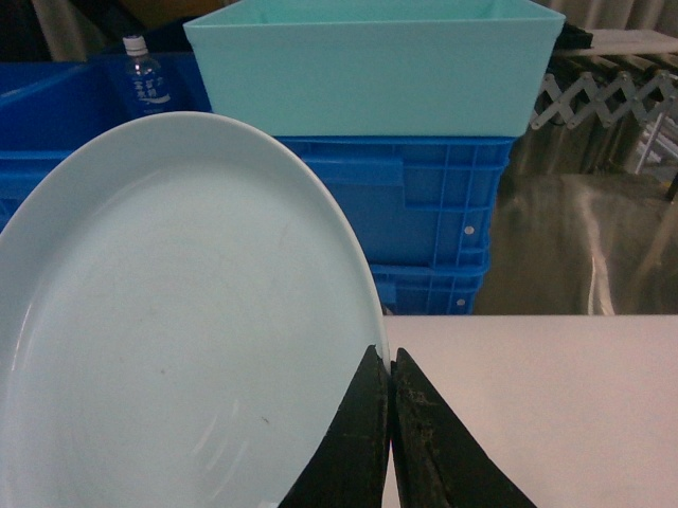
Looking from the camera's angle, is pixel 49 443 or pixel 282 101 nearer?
pixel 49 443

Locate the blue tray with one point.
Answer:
[350,201]

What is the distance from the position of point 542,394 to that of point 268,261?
15.22 inches

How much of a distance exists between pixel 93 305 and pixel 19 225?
0.129 feet

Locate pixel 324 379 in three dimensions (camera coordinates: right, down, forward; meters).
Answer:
(-0.006, 0.032, 0.116)

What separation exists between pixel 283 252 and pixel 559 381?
403mm

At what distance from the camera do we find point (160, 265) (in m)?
0.15

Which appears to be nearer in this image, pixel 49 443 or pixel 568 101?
pixel 49 443

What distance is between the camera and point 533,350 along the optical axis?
0.46 metres

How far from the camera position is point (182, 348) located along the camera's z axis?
0.14 meters

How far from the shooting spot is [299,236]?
0.13 m

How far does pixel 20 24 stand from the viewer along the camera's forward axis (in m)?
0.99

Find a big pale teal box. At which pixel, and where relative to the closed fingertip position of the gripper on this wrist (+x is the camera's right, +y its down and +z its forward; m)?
(371, 64), offset (0.014, -0.195, 0.263)

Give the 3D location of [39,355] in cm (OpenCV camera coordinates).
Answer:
(-11.6, 3.5, 16.1)

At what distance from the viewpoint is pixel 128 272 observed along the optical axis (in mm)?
154

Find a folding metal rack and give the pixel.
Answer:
(603, 95)

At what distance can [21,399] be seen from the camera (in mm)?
158

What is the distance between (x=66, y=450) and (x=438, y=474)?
0.14m

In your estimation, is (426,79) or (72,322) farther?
(426,79)

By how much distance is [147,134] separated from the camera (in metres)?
0.14
